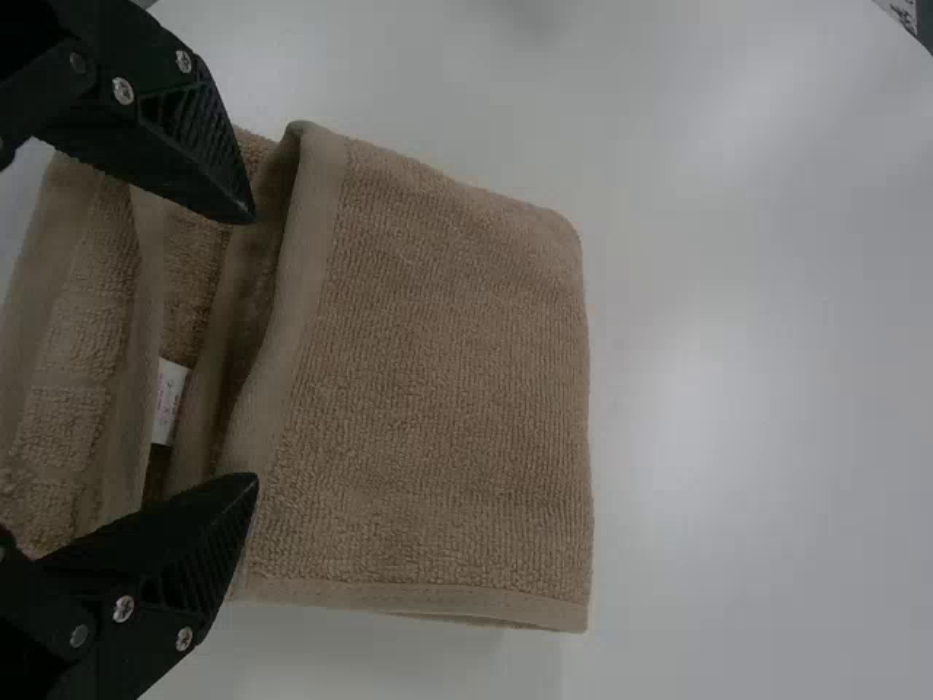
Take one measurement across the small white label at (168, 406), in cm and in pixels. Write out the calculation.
True size ≈ 2.9 cm
Endpoints: (164, 445), (173, 362)
Size in pixels = √((173 − 164)² + (445 − 362)²) = 83 px
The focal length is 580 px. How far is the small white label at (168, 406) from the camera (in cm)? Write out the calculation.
Depth = focal length × true size ÷ size in pixels = 580 × 2.9 ÷ 83 = 20.3 cm
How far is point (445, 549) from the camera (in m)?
0.199
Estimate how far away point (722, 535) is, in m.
0.304
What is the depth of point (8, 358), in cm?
18.1
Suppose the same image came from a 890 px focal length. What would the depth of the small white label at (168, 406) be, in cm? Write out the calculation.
Depth = focal length × true size ÷ size in pixels = 890 × 2.9 ÷ 83 = 31.1 cm
